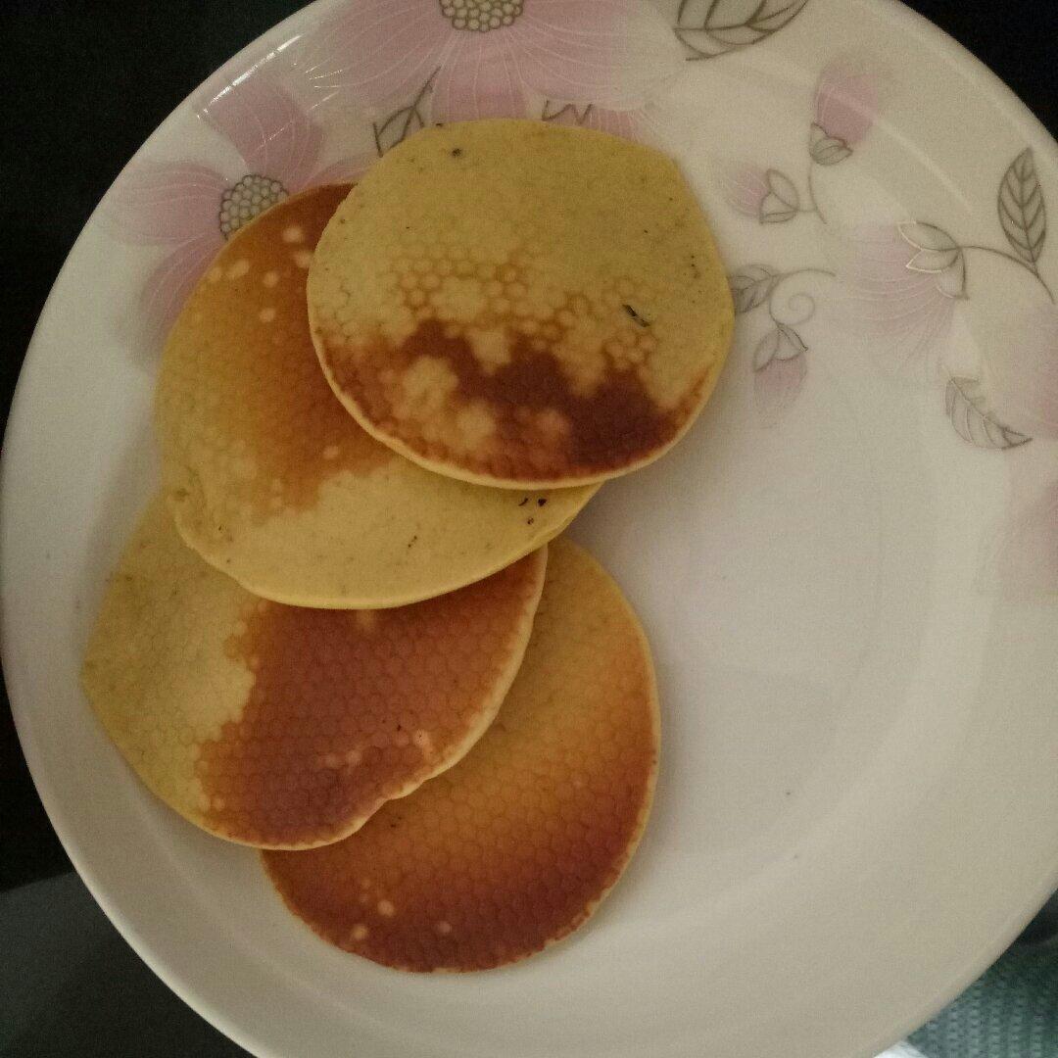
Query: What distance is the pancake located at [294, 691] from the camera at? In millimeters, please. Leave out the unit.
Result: 291
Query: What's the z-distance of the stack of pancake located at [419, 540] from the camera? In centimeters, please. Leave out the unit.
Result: 28
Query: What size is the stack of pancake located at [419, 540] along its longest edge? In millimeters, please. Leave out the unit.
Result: 168
